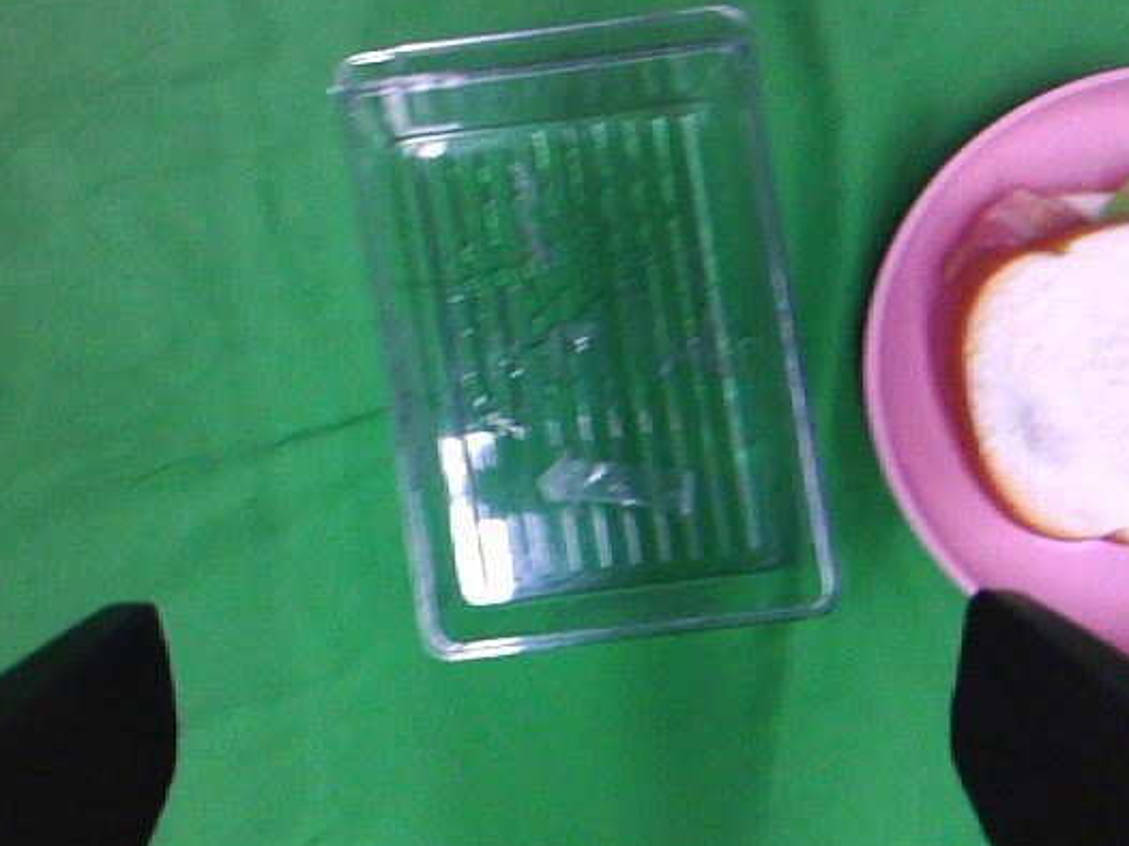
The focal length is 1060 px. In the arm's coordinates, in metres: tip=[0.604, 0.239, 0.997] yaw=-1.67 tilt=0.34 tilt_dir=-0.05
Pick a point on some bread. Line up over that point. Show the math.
Bread: at (1108, 331)
Going straight down, the gripper lands at: (560, 464)
Offset right in the image: about 0.180 m
Offset up in the image: about 0.050 m
Image right, in the arm's axes = (cos(yaw), sin(yaw)) = (cos(-1.67), sin(-1.67)) = (-0.099, -0.995)
Image up, in the arm's axes = (-sin(yaw), cos(yaw)) = (0.995, -0.099)
Move = offset right * image right + offset up * image up = 0.180 * (-0.099, -0.995) + 0.050 * (0.995, -0.099) = (0.032, -0.184) m
New position = tip + move = (0.604, 0.239) + (0.032, -0.184) = (0.636, 0.055) m
Distance to move = sqrt(0.032^2 + (-0.184)^2) = 0.187 m
Already lined up (within 0.02 m)? 0.187 >= 0.02, so no
